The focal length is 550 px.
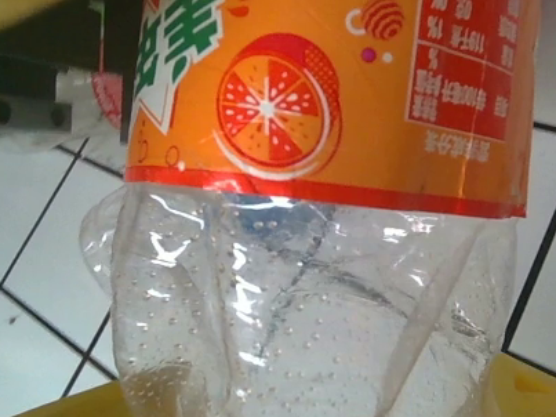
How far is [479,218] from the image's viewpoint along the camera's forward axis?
67 mm

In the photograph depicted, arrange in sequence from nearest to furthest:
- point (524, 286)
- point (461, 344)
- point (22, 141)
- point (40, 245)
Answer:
1. point (461, 344)
2. point (524, 286)
3. point (40, 245)
4. point (22, 141)

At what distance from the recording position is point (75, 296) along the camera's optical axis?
335 mm

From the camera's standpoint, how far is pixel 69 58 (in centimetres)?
14.8

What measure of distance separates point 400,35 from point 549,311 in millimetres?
190

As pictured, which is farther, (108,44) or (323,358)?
(108,44)

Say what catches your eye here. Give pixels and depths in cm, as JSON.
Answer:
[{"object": "orange-label bottle", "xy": [327, 133], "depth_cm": 5.8}]

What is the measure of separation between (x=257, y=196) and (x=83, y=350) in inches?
11.26

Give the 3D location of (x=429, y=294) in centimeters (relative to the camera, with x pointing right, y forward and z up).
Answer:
(2.0, 7.1, -1.1)

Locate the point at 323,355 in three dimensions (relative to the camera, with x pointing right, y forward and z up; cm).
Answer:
(0.6, 6.9, -1.8)

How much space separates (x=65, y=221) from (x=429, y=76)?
0.342 metres

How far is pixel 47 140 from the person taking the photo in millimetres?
393

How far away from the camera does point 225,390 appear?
0.230ft

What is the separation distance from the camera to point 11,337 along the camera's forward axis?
348 mm

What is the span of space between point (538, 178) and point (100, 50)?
18.4 centimetres

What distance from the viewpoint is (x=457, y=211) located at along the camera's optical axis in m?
0.064

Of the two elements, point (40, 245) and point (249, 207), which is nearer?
point (249, 207)

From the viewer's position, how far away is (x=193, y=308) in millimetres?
71
